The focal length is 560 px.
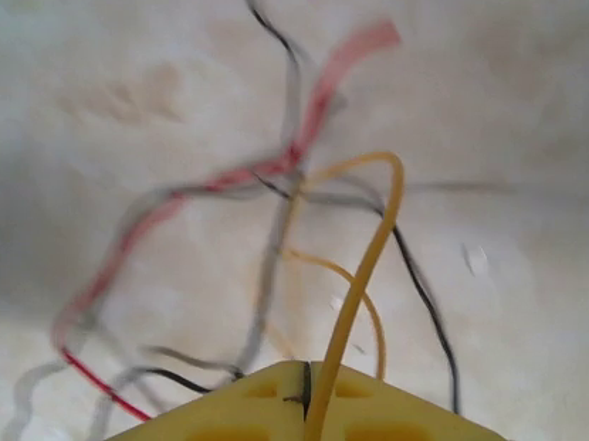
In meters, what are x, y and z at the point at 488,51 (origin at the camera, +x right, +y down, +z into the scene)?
(0.065, -0.057, 0.182)

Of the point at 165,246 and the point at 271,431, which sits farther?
the point at 165,246

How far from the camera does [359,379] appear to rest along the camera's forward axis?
0.085 metres

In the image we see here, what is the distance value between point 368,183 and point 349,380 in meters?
0.123

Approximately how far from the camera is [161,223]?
0.801 ft

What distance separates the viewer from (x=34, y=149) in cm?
28.5

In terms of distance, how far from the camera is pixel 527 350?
6.88 inches

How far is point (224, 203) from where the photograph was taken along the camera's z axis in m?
0.229

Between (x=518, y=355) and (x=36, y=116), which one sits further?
(x=36, y=116)

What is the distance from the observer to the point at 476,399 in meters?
0.181

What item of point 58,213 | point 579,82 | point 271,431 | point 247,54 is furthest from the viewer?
point 58,213

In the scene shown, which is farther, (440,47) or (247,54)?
(247,54)

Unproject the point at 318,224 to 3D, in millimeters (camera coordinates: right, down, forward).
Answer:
(9, 1, 209)

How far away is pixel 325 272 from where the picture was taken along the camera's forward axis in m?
0.207

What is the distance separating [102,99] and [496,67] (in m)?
0.179

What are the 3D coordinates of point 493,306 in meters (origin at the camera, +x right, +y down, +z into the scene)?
(0.064, 0.028, 0.180)

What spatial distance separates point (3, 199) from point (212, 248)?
0.447 feet

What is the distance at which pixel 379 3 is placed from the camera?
20.0cm

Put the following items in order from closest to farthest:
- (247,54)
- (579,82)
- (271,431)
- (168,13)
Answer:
(271,431)
(579,82)
(247,54)
(168,13)

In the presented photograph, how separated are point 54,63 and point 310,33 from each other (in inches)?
5.70

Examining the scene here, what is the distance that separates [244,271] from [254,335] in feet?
0.082

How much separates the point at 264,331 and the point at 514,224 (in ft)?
0.328

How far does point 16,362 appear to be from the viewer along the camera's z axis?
283 millimetres
